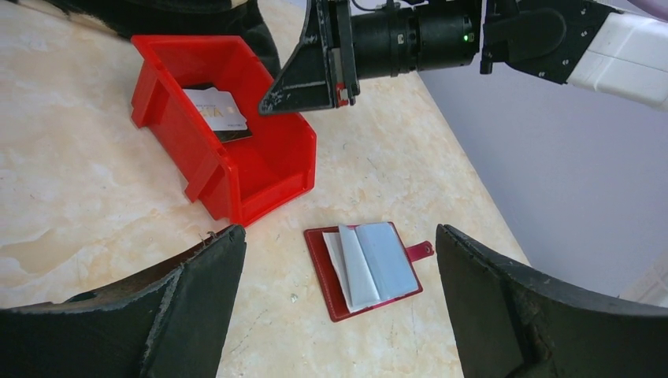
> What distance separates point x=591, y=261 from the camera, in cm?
70.8 centimeters
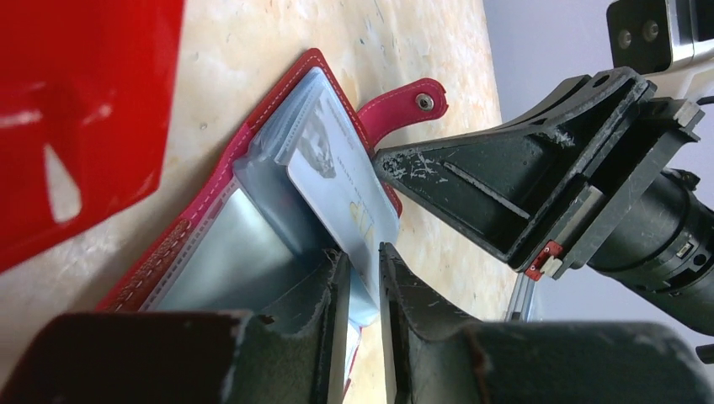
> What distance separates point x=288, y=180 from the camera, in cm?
11.6 centimeters
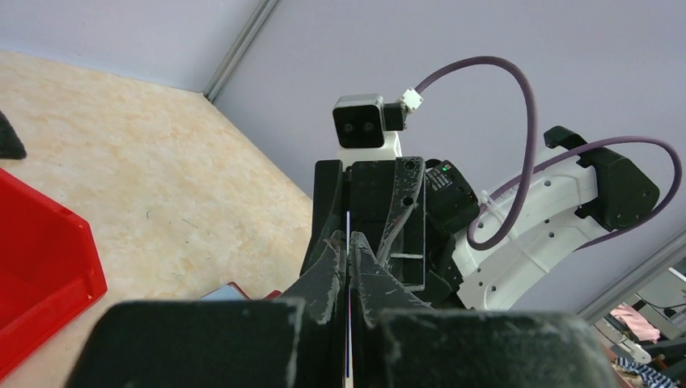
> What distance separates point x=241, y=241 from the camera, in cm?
52.3 centimeters
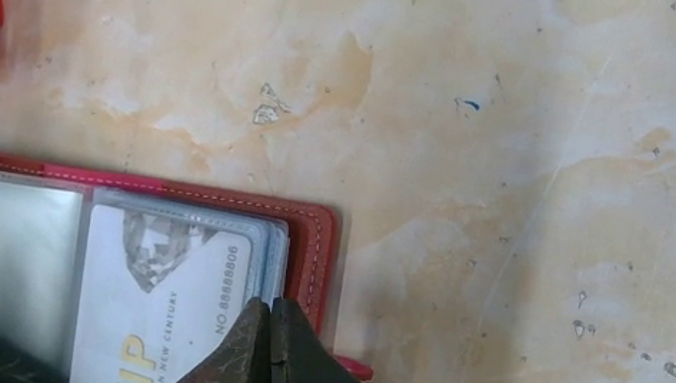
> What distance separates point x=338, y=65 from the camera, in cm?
17.6 centimeters
